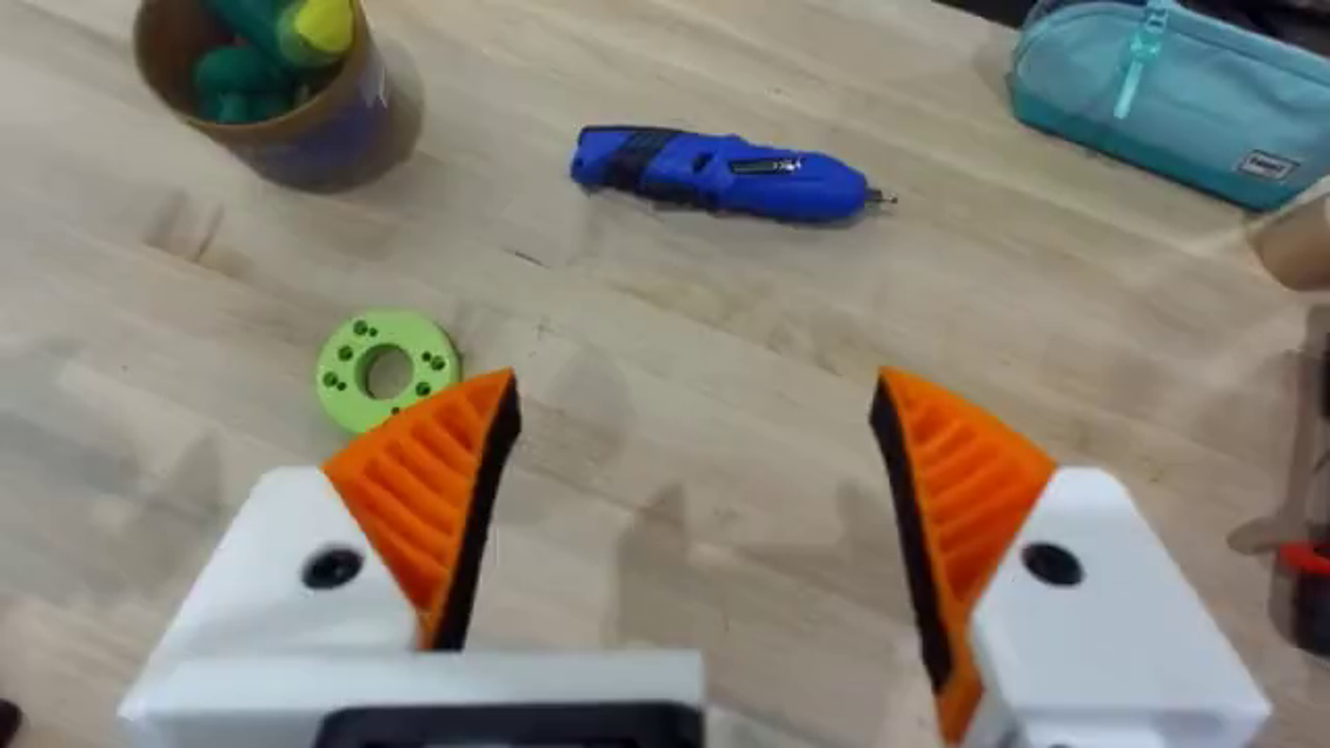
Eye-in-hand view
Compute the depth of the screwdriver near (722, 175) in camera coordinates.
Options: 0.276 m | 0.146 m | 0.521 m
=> 0.521 m
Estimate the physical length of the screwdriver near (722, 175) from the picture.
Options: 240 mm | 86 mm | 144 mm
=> 240 mm
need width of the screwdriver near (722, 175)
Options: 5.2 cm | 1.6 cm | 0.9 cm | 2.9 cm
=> 5.2 cm
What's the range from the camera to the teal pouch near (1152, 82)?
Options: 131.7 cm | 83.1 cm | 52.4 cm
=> 52.4 cm
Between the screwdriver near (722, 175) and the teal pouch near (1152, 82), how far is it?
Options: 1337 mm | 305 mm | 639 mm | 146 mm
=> 305 mm
